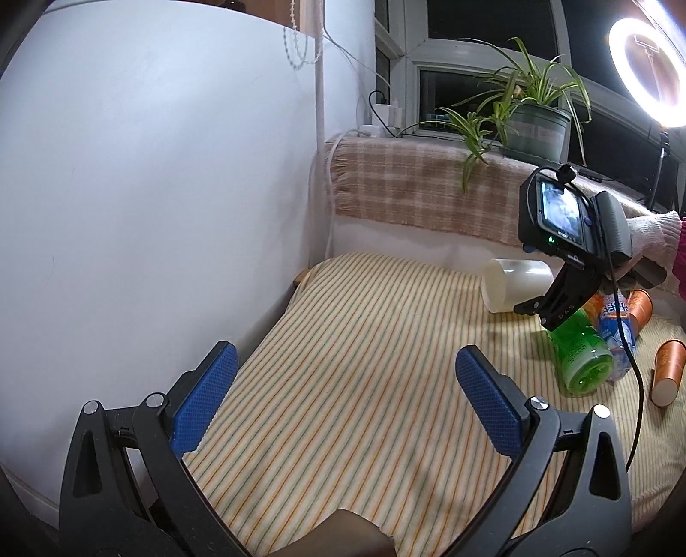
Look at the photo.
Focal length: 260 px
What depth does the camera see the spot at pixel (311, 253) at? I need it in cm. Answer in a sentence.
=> The camera's distance to the spot at pixel (311, 253) comes out to 48.1 cm.
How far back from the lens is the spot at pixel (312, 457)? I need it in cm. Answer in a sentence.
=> The spot at pixel (312, 457) sits 17.5 cm from the camera.
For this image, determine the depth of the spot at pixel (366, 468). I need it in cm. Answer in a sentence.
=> Relative to the camera, the spot at pixel (366, 468) sits at a depth of 16.7 cm.
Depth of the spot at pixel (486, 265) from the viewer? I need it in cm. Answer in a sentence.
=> Looking through the camera, the spot at pixel (486, 265) is about 34.1 cm away.
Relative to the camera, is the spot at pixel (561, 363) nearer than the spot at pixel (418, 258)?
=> yes
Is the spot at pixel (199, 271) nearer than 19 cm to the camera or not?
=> no
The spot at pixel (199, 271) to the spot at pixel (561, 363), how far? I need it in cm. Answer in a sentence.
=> The distance of the spot at pixel (199, 271) from the spot at pixel (561, 363) is about 43.0 cm.
